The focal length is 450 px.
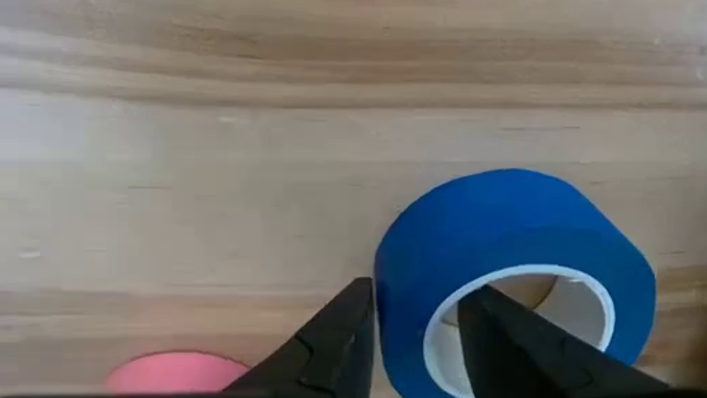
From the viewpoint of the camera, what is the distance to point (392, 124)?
101 mm

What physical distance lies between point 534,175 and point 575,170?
0.036 ft

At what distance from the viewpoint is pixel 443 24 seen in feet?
0.299

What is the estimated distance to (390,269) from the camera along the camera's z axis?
0.104 meters

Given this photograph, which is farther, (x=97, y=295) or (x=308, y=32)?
(x=97, y=295)

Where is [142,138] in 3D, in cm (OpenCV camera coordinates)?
(-4.6, -1.3, 10.1)

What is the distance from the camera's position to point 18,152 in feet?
0.335

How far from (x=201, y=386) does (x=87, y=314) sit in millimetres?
37

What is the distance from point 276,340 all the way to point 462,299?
60 mm

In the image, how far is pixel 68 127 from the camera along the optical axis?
0.100 metres

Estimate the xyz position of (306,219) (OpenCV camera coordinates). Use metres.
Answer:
(-0.011, 0.005, 0.111)

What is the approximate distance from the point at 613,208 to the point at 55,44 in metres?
0.132

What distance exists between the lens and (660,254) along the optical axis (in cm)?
11.8

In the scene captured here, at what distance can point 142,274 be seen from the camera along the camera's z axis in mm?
118

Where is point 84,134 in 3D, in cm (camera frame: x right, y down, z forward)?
(-5.8, -1.4, 10.1)

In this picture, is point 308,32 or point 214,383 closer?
point 308,32

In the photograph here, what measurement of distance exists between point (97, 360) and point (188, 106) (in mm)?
84

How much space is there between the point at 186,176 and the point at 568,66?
8.9 cm

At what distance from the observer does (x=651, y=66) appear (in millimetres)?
95

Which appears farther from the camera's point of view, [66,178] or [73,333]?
[73,333]

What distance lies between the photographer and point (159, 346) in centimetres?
12.9
